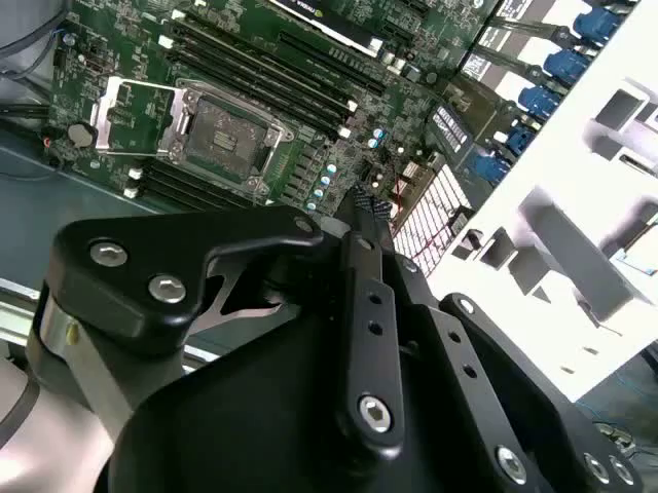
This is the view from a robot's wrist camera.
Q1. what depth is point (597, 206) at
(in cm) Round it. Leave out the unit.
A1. 38

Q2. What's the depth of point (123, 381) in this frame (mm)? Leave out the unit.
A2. 67

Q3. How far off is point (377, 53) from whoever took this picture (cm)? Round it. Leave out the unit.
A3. 25

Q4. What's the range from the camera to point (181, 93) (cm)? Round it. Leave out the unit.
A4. 32

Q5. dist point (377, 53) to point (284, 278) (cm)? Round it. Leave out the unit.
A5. 19

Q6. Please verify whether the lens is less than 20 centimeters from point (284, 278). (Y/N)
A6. Y

